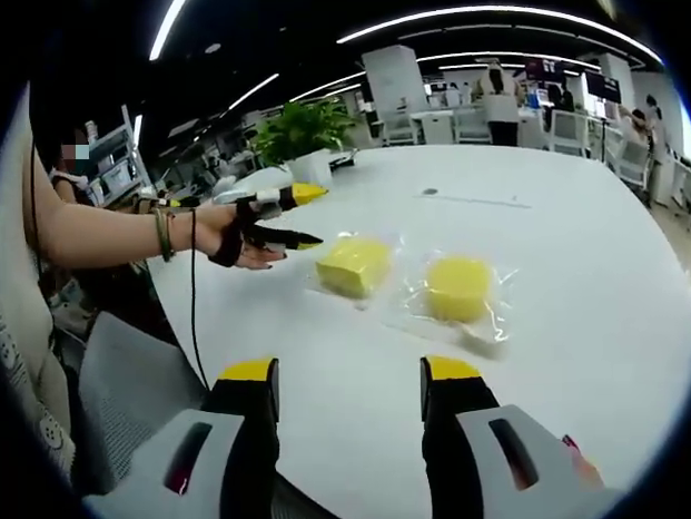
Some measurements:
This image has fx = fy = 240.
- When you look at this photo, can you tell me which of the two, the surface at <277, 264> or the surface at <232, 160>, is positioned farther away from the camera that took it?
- The surface at <232, 160>
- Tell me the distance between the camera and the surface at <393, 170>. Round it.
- 75 cm
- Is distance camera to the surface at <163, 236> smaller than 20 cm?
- No
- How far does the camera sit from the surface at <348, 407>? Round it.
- 20 cm
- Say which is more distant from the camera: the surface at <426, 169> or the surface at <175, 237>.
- The surface at <426, 169>
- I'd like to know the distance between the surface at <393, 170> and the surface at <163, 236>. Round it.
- 71 cm
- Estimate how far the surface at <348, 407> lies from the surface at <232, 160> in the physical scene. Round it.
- 617 cm
